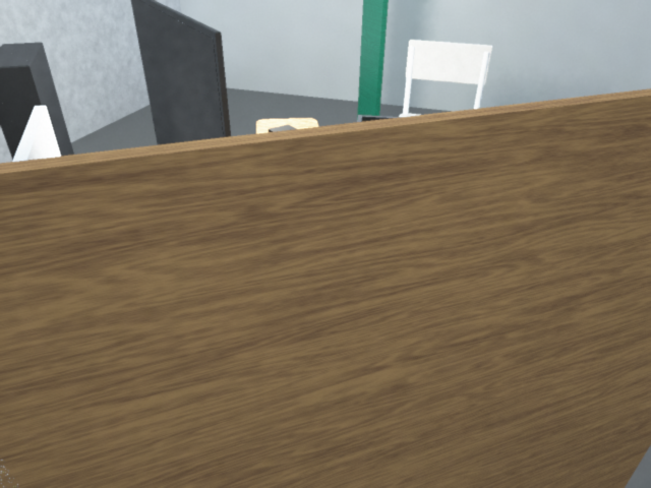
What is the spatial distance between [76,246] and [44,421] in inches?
7.69

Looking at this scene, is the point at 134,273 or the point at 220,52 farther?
the point at 220,52

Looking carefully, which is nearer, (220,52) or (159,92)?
(220,52)

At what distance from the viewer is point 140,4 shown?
0.913 m

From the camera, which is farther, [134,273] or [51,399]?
[51,399]

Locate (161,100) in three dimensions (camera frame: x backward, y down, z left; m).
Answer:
(-0.977, -0.289, 0.330)

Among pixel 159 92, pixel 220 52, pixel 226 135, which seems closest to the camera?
pixel 220 52

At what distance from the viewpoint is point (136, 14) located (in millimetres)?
969

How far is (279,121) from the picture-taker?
1077 mm

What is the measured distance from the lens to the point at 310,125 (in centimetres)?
105.7

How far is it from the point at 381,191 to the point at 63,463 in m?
0.422

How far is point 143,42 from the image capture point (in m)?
0.978

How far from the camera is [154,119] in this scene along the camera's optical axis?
1.101 metres

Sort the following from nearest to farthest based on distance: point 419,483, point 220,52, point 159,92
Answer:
point 220,52 → point 419,483 → point 159,92

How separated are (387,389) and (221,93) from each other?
44.1 cm

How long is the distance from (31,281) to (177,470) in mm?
300

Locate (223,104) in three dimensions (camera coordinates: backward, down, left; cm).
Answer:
(-64.4, -18.5, 13.5)

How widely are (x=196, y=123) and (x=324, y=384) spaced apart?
1.517ft

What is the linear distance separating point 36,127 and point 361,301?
727 mm

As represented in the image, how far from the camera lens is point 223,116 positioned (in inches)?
25.70

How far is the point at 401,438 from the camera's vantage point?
701mm

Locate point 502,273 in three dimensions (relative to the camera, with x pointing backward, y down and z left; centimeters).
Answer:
(-58.9, 3.6, -21.5)

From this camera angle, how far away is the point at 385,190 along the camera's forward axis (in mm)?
461
